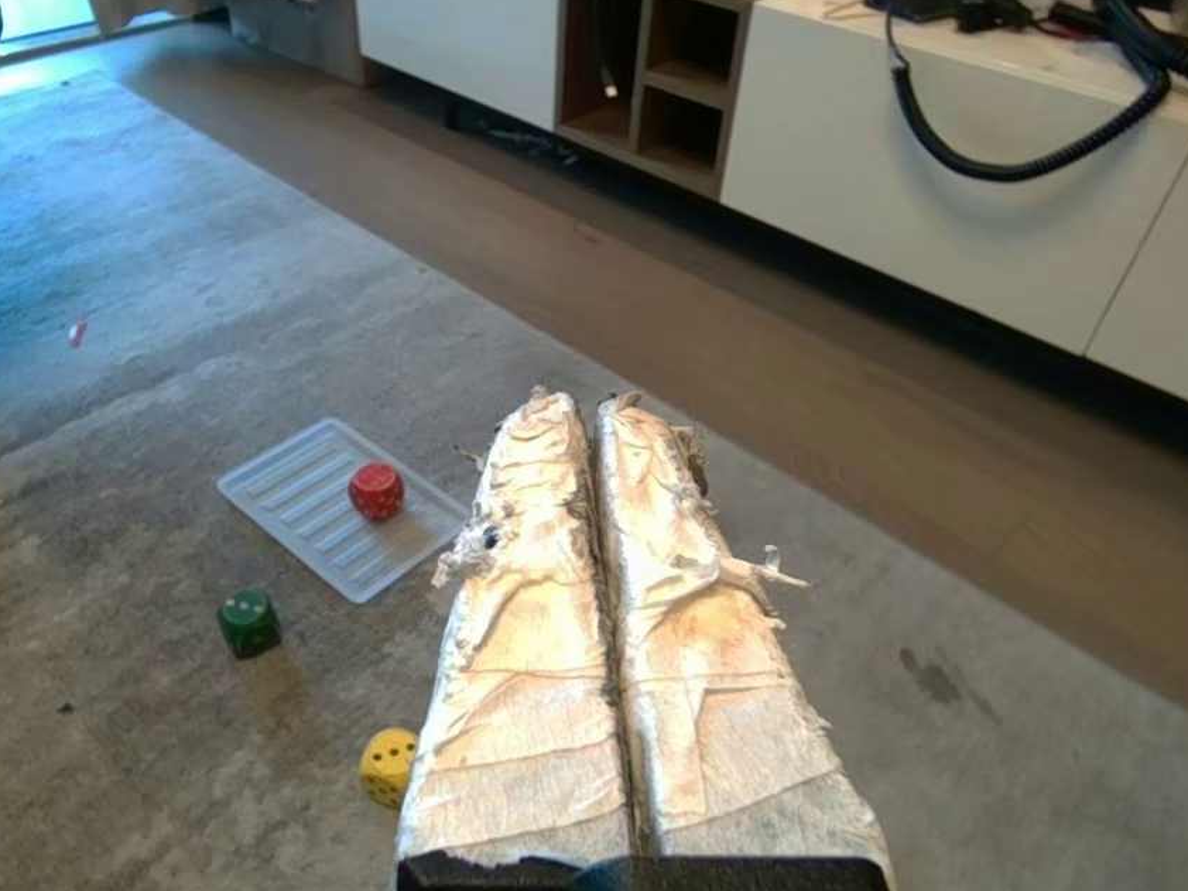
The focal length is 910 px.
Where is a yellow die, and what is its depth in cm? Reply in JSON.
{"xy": [389, 750], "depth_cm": 79.1}
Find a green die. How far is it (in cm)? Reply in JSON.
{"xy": [245, 613], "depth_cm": 89.4}
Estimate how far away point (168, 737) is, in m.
0.852
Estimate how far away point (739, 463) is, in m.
1.156
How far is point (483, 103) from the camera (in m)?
1.752
